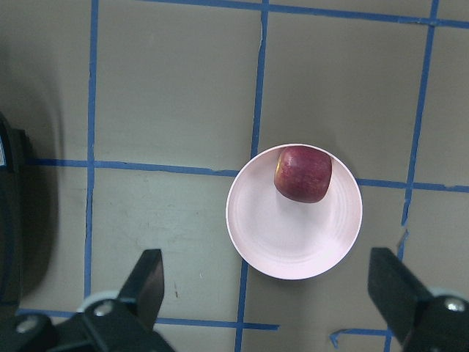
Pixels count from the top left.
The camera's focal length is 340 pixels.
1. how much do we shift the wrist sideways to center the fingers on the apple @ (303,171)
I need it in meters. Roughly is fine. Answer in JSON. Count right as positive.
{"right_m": 0.06}
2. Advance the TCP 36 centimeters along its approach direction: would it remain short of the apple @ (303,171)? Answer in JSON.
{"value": false}
